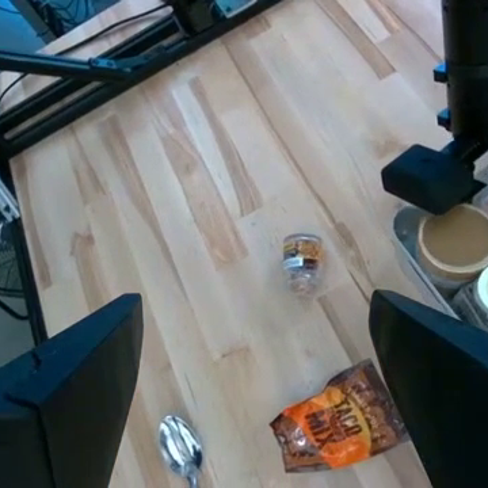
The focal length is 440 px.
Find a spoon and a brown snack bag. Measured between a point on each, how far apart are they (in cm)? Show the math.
Spoon: pixel (179, 441), depth: about 44.7 cm
Brown snack bag: pixel (339, 427), depth: about 41.3 cm
Difference across the image: about 15.7 cm
Depth difference = 44.7 - 41.3 = 3.4 cm
Distance = sqrt(difference across the image^2 + depth difference^2) = sqrt(15.7^2 + 3.4^2) = 16.1 cm
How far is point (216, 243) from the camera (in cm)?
53.0
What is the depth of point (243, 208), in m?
0.537
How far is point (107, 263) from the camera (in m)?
0.565
